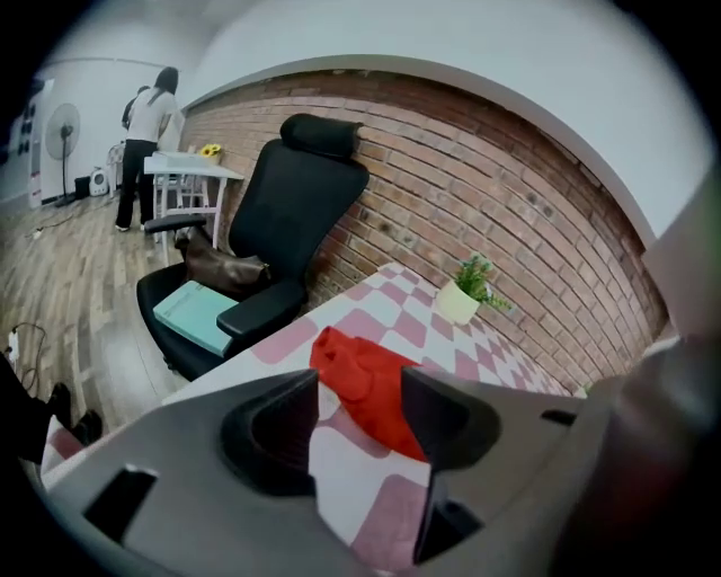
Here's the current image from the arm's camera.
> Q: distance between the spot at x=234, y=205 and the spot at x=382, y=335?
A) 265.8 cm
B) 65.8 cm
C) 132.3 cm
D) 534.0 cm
C
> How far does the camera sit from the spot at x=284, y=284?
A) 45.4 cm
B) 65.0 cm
A
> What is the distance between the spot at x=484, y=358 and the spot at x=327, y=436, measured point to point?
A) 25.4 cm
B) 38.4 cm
B
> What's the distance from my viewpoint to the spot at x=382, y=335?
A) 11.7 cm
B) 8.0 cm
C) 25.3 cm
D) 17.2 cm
C
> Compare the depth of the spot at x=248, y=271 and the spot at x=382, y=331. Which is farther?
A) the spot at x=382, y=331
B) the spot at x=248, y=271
B
